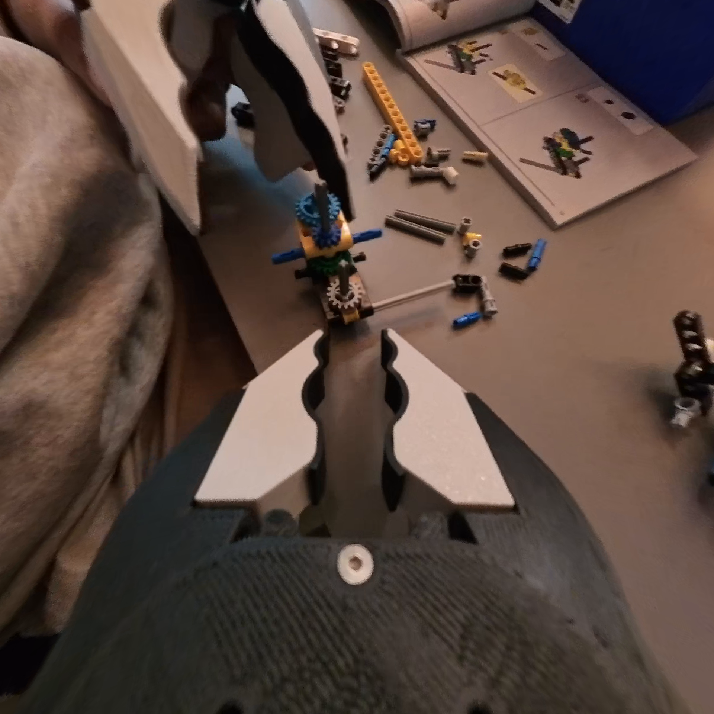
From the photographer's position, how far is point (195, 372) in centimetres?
18.7

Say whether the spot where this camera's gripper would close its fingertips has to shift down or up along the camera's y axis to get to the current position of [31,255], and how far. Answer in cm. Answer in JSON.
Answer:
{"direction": "up", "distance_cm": 2.4}

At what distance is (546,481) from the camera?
0.067 metres

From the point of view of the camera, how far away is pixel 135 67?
0.094 metres

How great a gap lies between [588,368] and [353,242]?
142 millimetres

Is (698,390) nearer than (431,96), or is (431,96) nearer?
(698,390)

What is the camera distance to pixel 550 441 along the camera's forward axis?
14.8 cm

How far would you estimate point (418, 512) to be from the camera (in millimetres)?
72

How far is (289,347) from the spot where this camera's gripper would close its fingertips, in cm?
3.9

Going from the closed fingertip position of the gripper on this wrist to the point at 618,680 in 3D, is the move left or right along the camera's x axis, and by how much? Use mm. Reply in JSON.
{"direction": "right", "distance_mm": 34}

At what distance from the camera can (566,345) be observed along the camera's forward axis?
165 millimetres

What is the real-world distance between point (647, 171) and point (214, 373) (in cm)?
31.7

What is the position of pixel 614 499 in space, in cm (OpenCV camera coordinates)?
(12.0, 6.7, 14.0)

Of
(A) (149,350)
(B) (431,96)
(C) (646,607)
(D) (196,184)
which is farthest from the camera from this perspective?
(B) (431,96)

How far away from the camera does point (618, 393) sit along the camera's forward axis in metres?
0.157

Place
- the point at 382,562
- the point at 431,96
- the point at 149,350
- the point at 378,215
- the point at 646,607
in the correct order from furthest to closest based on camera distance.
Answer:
the point at 431,96, the point at 378,215, the point at 149,350, the point at 646,607, the point at 382,562

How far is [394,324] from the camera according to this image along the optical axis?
0.549ft

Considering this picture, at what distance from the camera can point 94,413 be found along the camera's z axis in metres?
0.133

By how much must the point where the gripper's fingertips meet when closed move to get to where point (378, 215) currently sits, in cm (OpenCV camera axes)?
(1.4, -7.6, 3.9)

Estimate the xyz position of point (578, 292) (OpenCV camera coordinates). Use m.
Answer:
(0.130, -0.038, 0.176)

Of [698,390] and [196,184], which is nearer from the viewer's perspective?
[196,184]

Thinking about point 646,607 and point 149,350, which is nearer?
point 646,607

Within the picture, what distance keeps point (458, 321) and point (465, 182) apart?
108 millimetres

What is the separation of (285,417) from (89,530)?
15.3 centimetres

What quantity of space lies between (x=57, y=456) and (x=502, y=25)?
1.400 feet

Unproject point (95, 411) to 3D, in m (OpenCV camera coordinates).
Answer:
(-0.117, 0.025, 0.134)

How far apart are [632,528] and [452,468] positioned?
0.434 ft
